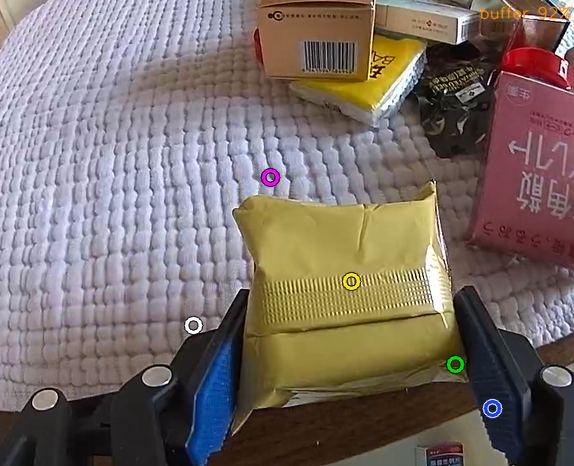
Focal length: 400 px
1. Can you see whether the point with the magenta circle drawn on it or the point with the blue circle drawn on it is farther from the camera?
point with the magenta circle drawn on it
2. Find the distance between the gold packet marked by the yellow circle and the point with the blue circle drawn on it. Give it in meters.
0.046
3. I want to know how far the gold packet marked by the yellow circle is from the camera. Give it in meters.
0.097
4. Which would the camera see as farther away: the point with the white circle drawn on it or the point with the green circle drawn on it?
point with the white circle drawn on it
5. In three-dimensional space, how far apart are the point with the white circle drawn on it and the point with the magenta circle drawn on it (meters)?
0.081
